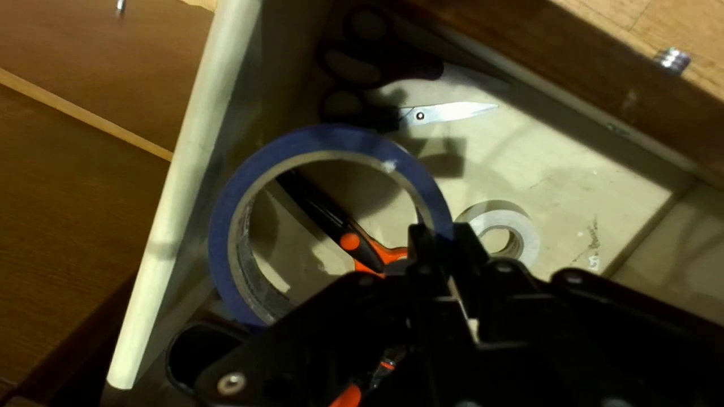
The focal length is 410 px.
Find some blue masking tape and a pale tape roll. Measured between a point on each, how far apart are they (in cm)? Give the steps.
Blue masking tape: at (328, 142), depth: about 15.7 cm
Pale tape roll: at (488, 215), depth: about 29.8 cm
Gap across the image: about 10.8 cm
Depth gap = 29.8 - 15.7 = 14.1 cm
Total distance = sqrt(gap across the image^2 + depth gap^2) = sqrt(10.8^2 + 14.1^2) = 17.8 cm
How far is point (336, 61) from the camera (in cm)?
27.3
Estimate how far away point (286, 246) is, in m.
0.341
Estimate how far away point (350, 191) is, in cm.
31.5
